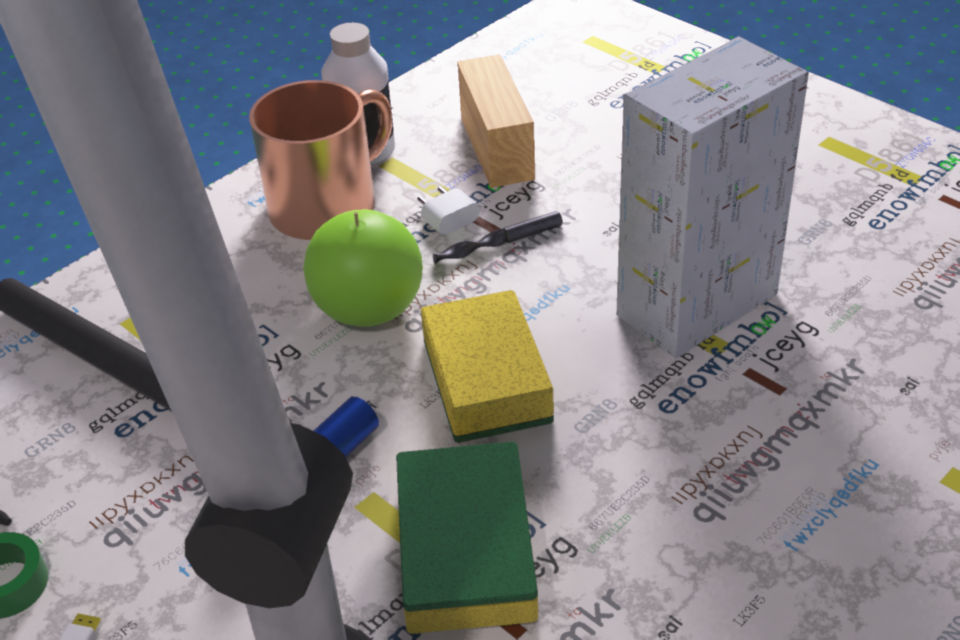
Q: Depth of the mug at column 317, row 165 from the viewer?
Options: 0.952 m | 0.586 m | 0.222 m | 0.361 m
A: 0.952 m
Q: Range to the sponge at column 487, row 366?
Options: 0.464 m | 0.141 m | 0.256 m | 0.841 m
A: 0.841 m
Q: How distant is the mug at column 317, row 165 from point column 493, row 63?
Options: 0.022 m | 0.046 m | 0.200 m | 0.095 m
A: 0.200 m
